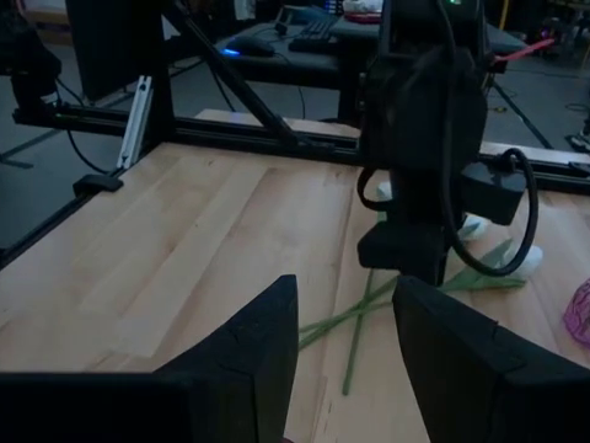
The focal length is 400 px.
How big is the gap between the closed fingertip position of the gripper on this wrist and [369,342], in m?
0.256

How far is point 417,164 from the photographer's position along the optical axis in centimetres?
25.7

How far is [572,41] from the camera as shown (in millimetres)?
4737

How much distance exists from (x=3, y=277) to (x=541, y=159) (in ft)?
2.537

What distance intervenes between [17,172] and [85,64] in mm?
1326

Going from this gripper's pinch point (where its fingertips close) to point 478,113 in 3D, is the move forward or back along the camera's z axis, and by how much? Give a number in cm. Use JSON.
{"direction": "forward", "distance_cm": 14.4}

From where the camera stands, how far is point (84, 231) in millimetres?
465

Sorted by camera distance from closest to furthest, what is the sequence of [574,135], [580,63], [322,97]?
1. [322,97]
2. [574,135]
3. [580,63]

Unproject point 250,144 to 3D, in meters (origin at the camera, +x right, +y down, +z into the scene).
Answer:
(-0.073, -0.126, 0.658)

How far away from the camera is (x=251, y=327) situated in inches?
2.92

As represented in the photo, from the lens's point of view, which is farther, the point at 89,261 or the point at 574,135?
the point at 574,135

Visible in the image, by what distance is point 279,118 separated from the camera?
642mm

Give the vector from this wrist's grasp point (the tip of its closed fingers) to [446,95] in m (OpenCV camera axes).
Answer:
(0.079, -0.097, 0.134)

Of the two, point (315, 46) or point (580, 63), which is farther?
point (580, 63)

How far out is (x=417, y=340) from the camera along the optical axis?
0.087 m

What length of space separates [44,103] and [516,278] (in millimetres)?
779

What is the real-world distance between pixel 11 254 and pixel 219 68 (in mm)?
376

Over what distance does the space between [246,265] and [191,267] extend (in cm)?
5.7

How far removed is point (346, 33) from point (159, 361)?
2.635 feet

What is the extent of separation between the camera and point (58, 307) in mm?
369

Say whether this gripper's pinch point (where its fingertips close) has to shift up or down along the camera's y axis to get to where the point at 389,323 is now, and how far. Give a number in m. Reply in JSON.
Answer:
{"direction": "down", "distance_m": 0.074}

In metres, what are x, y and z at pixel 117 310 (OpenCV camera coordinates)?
(-0.161, 0.081, 0.368)

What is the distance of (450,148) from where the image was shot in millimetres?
251

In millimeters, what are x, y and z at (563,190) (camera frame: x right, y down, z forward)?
(410, -48, 588)

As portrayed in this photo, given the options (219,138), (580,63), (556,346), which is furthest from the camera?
(580,63)

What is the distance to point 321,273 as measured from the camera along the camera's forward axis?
0.419 metres
